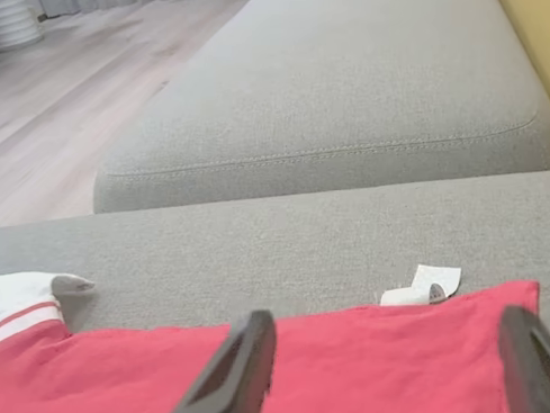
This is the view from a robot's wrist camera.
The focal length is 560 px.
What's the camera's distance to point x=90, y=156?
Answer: 1.747 meters
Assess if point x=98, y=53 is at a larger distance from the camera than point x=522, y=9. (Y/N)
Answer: Y
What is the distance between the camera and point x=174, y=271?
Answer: 0.383 meters
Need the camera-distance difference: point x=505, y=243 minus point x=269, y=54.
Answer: -0.520 meters
